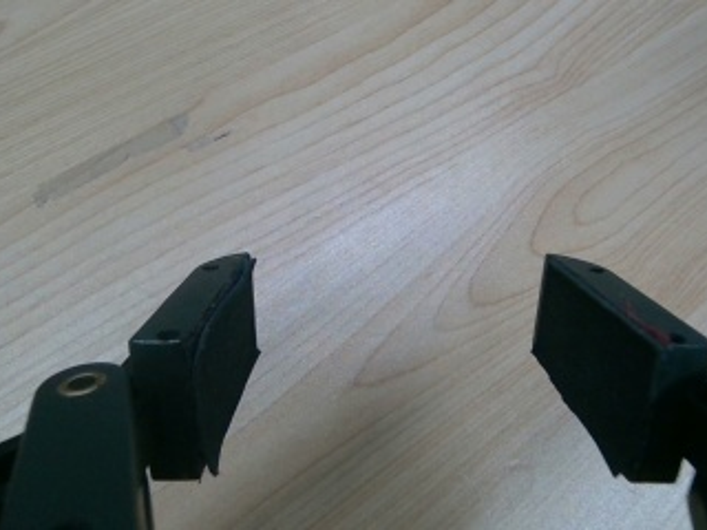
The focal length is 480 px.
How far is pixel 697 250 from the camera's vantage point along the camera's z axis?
0.165m

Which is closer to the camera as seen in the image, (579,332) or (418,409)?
(579,332)

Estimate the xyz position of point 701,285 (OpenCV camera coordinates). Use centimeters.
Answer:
(11.6, 0.7, 15.8)

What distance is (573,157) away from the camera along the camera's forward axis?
7.14 inches

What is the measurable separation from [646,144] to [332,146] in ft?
0.398

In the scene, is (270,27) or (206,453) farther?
(270,27)

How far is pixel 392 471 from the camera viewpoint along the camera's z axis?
0.433ft

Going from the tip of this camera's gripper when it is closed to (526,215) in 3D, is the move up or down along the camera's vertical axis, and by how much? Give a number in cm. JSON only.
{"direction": "up", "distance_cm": 2.4}

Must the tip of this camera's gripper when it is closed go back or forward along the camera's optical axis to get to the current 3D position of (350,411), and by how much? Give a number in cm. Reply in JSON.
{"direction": "forward", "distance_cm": 2.6}

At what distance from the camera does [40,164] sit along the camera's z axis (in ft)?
0.577

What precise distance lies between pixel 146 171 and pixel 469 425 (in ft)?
0.464

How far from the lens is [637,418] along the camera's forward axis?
7.4 cm

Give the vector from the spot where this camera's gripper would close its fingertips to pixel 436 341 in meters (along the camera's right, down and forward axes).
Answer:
(0.016, 0.017, 0.036)

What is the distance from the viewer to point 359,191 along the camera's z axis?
17.3cm

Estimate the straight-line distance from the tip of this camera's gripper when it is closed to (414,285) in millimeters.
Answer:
46

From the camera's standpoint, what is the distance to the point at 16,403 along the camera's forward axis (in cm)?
13.8

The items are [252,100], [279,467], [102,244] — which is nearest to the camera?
[279,467]

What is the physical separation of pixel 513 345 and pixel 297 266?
0.241 feet

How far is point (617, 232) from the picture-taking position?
0.548ft

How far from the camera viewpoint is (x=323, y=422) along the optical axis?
5.41 inches

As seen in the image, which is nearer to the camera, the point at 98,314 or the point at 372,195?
the point at 98,314

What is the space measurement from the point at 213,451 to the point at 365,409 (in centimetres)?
6.8

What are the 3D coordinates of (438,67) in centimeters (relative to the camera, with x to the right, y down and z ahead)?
(3.6, -8.4, 20.2)

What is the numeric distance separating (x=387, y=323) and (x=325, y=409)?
32 mm

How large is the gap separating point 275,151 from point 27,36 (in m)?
0.129

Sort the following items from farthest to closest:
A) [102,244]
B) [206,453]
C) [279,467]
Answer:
[102,244] → [279,467] → [206,453]

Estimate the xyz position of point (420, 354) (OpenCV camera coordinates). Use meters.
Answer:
(0.021, 0.027, 0.147)
